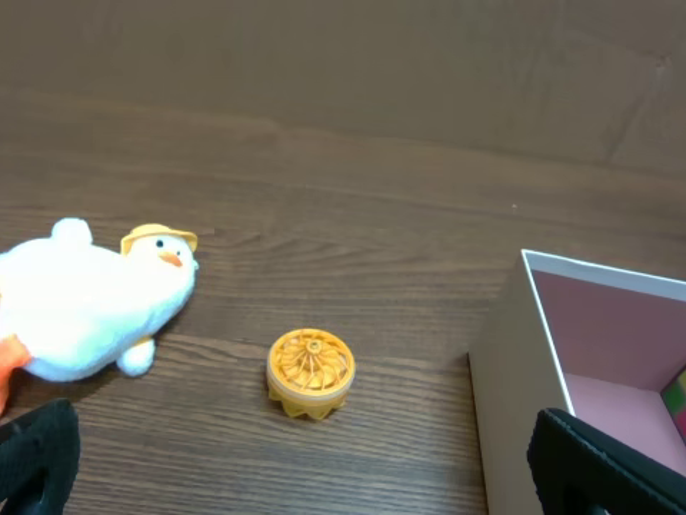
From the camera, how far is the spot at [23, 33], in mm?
517mm

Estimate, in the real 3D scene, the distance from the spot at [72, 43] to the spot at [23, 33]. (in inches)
2.3in

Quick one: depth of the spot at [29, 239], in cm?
34.5cm

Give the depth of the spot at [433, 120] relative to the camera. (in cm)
59.3cm

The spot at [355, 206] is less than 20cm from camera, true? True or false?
false

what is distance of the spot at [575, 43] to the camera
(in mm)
539mm

